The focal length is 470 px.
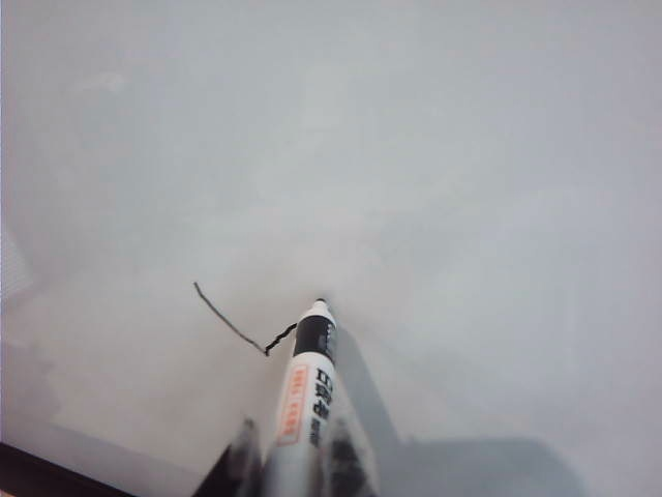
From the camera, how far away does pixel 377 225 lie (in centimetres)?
17.4

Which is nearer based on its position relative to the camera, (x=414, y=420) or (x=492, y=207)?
(x=492, y=207)

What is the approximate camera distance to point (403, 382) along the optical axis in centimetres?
20.2

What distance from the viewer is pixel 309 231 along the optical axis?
0.617ft

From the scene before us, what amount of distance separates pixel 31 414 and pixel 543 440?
1.340 feet

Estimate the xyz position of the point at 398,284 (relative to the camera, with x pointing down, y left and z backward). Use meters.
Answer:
(0.014, -0.024, -0.180)

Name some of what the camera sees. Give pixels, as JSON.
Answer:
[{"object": "slim white plastic pen", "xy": [307, 398]}]

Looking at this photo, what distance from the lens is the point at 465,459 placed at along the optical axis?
206 millimetres

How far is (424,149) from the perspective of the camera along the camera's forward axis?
0.15 meters

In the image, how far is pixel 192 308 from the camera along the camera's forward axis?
9.56 inches

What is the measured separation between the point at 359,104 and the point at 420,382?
116mm

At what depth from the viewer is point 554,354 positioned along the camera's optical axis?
0.541ft

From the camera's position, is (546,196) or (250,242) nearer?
(546,196)

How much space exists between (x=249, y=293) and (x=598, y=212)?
146mm

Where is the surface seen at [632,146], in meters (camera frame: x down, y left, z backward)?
(-0.027, -0.081, -0.129)

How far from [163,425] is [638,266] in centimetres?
28.9

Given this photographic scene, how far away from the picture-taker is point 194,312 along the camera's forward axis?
0.24 meters

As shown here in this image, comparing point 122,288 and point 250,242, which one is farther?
point 122,288
